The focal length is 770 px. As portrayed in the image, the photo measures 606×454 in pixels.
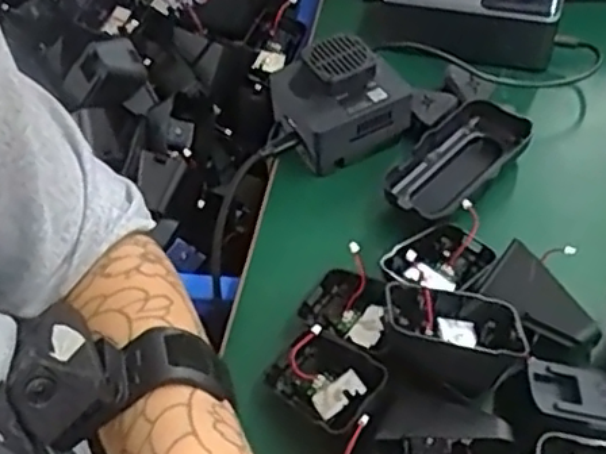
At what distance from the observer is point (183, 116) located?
601 mm

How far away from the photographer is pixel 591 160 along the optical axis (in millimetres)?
545

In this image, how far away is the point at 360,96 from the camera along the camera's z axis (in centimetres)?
52.4

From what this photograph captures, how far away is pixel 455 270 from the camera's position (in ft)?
1.558

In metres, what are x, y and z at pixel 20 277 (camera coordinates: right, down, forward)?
(-0.123, 0.022, 0.335)

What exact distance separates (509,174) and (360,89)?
0.117 m

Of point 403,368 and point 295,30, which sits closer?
point 403,368

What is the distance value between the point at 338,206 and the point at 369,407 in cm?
17.9

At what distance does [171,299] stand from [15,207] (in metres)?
0.084

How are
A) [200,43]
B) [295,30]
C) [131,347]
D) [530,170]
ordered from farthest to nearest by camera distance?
[295,30]
[200,43]
[530,170]
[131,347]

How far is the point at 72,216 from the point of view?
34.3 cm

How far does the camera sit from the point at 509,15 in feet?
1.856

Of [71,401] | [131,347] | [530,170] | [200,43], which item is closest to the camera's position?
[71,401]

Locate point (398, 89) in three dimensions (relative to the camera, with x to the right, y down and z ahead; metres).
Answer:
(0.065, -0.093, 0.527)

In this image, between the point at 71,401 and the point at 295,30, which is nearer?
the point at 71,401

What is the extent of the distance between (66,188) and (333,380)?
183 mm

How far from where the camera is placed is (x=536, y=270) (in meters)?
0.430

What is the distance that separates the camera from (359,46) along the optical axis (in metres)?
0.538

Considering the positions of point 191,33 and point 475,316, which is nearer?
point 475,316

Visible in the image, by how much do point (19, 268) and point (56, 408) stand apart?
8.0cm

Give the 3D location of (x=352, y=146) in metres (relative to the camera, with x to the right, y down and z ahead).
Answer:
(0.033, -0.055, 0.526)

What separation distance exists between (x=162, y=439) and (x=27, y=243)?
0.358ft

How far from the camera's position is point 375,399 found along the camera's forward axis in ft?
1.279
